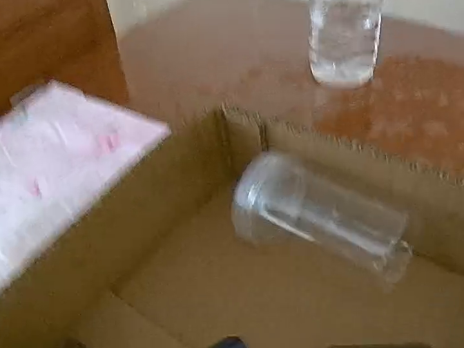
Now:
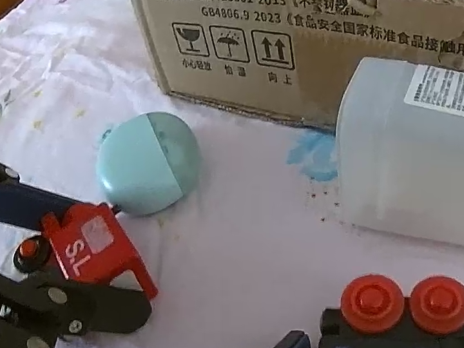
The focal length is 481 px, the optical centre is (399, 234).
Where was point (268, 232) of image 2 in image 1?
out of view
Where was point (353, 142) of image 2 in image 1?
out of view
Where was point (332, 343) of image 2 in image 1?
out of view
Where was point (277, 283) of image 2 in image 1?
out of view
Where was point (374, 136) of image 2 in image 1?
out of view
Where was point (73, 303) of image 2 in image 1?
out of view
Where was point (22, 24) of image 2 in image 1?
out of view
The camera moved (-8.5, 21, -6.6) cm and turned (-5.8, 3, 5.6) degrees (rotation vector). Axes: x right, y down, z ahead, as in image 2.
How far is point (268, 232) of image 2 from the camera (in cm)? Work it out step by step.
Match in image 1: out of view, so can't triangulate
Depth by eye ~ 19.3 cm
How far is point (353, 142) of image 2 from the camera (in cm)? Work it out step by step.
Match in image 1: out of view, so can't triangulate
Depth by eye ~ 15.9 cm
